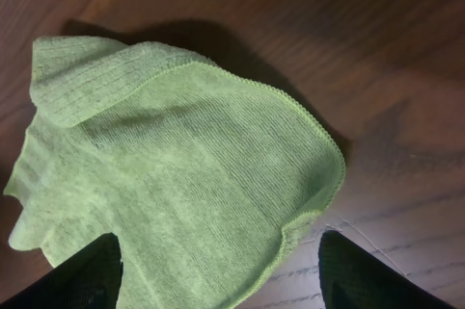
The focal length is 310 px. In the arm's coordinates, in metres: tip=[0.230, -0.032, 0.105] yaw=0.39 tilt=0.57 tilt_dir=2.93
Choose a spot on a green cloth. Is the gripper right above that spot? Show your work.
Green cloth: pixel (177, 158)
Spot straight below the gripper: (300, 179)
Gap right in the image ≈ -0.092 m
Gap up in the image ≈ 0.005 m
Image right, in the arm's axes = (cos(yaw), sin(yaw)) = (cos(0.39), sin(0.39)) = (0.925, 0.380)
Image up, in the arm's axes = (-sin(yaw), cos(yaw)) = (-0.380, 0.925)
Move = gap right · image right + gap up · image up = -0.092 · (0.925, 0.380) + 0.005 · (-0.380, 0.925) = (-0.087, -0.030) m
Target = tip + move = (0.230, -0.032) + (-0.087, -0.030) = (0.143, -0.062) m
Length of the move = √((-0.087)² + (-0.030)²) = 0.092 m
Lined up (within 0.02 m)? 0.092 ≥ 0.02, so no
